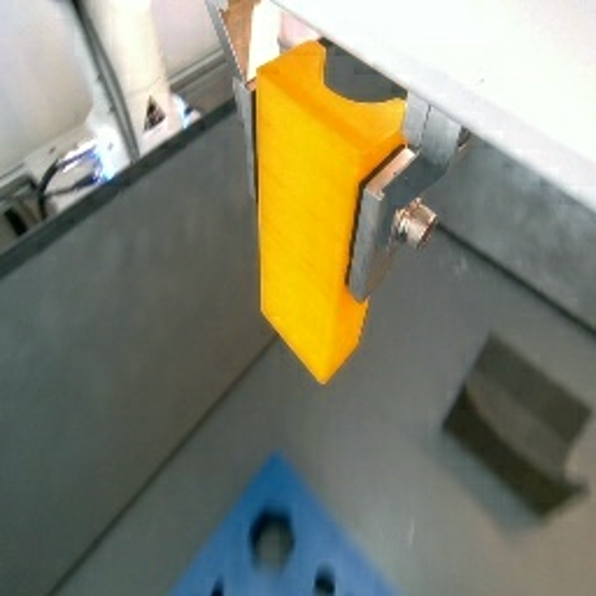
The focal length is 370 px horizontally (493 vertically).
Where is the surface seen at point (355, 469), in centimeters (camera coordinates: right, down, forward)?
(7.2, 14.1, 40.7)

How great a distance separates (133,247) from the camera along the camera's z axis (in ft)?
1.28

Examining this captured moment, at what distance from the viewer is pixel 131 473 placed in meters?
0.39

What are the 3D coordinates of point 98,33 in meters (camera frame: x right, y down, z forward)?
(-0.240, -0.250, 0.451)

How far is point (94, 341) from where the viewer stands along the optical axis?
0.37 meters

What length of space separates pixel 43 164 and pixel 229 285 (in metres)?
0.47

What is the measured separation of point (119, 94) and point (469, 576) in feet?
1.96

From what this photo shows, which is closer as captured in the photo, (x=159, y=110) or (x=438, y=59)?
(x=438, y=59)

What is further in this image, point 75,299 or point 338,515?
point 338,515

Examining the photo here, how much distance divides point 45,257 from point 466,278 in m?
0.53

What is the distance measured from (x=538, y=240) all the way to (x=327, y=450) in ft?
1.23

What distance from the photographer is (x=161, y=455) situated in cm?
40.6

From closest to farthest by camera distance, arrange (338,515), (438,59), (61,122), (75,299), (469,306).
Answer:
(438,59) → (75,299) → (338,515) → (469,306) → (61,122)

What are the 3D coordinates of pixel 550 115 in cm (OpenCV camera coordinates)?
(4.6, -2.5, 6.4)

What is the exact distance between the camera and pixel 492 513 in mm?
382

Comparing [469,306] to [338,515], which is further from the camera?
[469,306]

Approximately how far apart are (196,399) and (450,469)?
0.966 ft

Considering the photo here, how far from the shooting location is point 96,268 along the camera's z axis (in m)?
0.37

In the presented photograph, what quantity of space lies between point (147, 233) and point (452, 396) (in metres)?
0.39

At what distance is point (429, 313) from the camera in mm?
507

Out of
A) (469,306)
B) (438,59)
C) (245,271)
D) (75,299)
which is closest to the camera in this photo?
(438,59)

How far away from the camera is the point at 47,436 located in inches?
13.63

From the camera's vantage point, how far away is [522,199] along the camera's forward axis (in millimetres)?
521
